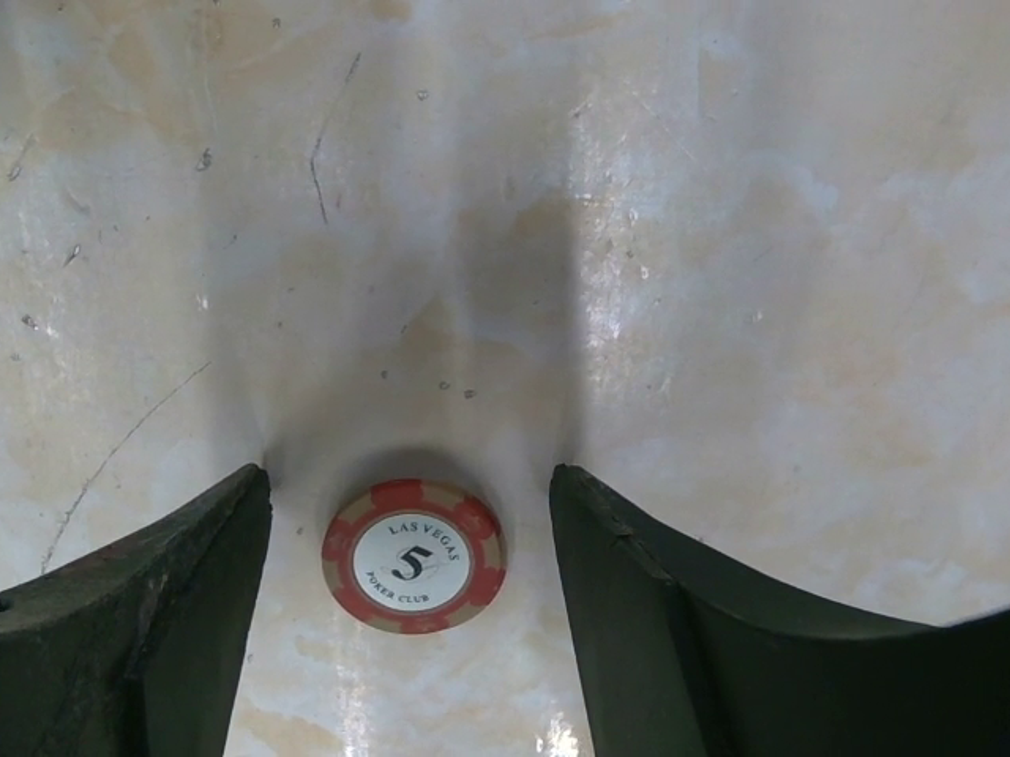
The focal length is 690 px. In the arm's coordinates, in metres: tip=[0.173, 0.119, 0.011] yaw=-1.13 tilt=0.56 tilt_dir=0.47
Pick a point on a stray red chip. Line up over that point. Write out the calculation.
Stray red chip: at (414, 552)
Spot straight below the gripper: (413, 477)
Offset right in the picture ≈ 0.000 m
Offset up in the picture ≈ -0.018 m
Picture right, in the arm's axes = (cos(yaw), sin(yaw)) = (cos(-1.13), sin(-1.13)) = (0.427, -0.904)
Picture up, in the arm's axes = (-sin(yaw), cos(yaw)) = (0.904, 0.427)
Move = offset right × picture right + offset up × picture up = 0.000 × (0.427, -0.904) + (-0.018) × (0.904, 0.427) = (-0.016, -0.008) m
Target = tip + move = (0.173, 0.119) + (-0.016, -0.008) = (0.157, 0.111) m
Length of the move = √((-0.016)² + (-0.008)²) = 0.018 m
Lined up already (within 0.02 m)? 0.018 < 0.02, so yes
